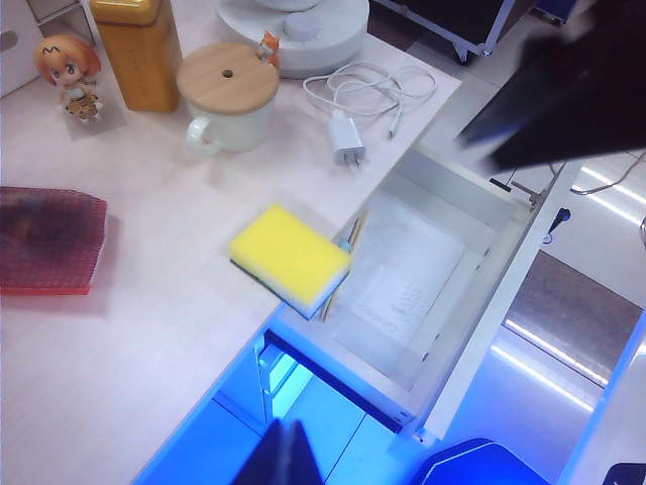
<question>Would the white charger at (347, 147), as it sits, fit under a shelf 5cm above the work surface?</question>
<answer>yes</answer>
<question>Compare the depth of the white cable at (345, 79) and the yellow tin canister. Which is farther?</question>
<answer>white cable</answer>
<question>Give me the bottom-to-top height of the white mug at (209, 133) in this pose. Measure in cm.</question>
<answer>6.8</answer>
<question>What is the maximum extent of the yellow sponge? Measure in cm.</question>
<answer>10.4</answer>
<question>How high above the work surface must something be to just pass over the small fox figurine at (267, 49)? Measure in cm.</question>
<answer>9.6</answer>
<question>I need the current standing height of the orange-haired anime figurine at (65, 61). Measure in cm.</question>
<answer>9.8</answer>
